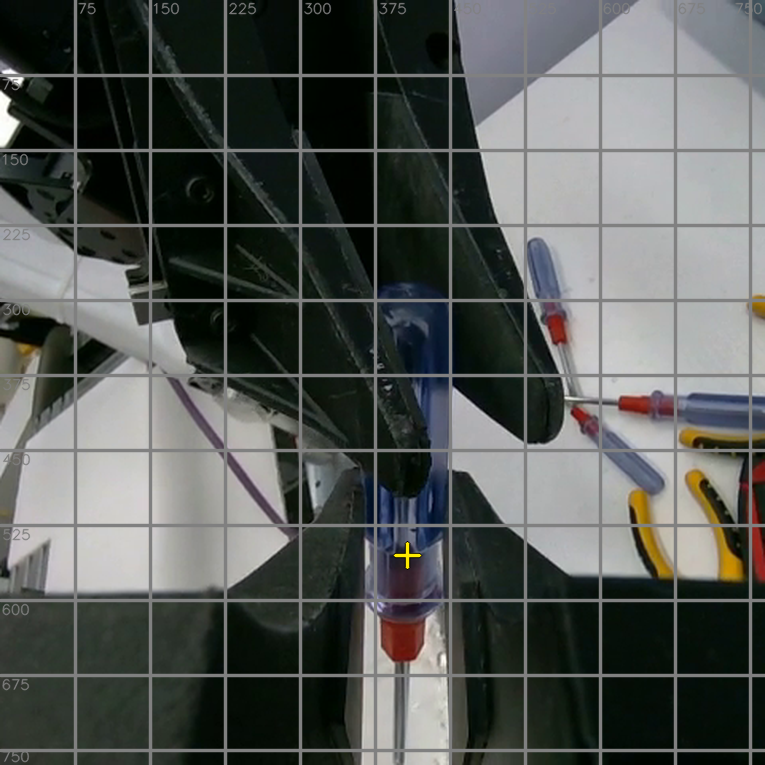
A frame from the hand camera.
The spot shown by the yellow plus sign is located 1.7cm from the end effector's fingertips.
